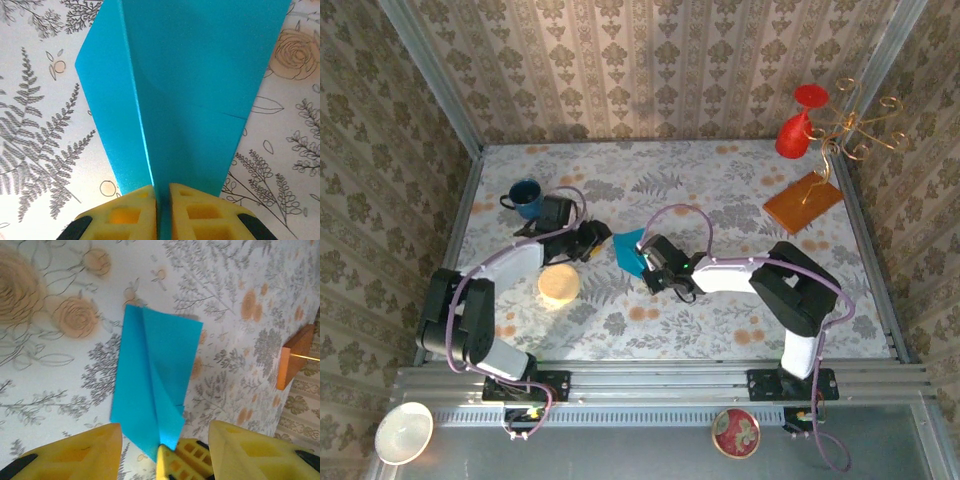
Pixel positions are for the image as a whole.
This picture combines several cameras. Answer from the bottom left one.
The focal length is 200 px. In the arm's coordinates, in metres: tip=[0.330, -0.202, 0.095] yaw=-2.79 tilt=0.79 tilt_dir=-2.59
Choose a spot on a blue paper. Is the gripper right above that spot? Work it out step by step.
Blue paper: at (149, 370)
Going straight down, the gripper lands at: (91, 383)
Gap right in the picture ~ 0.057 m
Gap up in the picture ~ -0.004 m
Picture right, in the arm's axes = (cos(yaw), sin(yaw)) = (cos(-2.79), sin(-2.79)) = (-0.939, -0.344)
Picture up, in the arm's axes = (-sin(yaw), cos(yaw)) = (0.344, -0.939)
Move = gap right * picture right + gap up * picture up = 0.057 * (-0.939, -0.344) + (-0.004) * (0.344, -0.939) = (-0.055, -0.016) m
New position = tip + move = (0.330, -0.202) + (-0.055, -0.016) = (0.275, -0.218) m
Distance to move = sqrt((-0.055)**2 + (-0.016)**2) = 0.057 m
Lined up (within 0.02 m)? 0.057 >= 0.02, so no
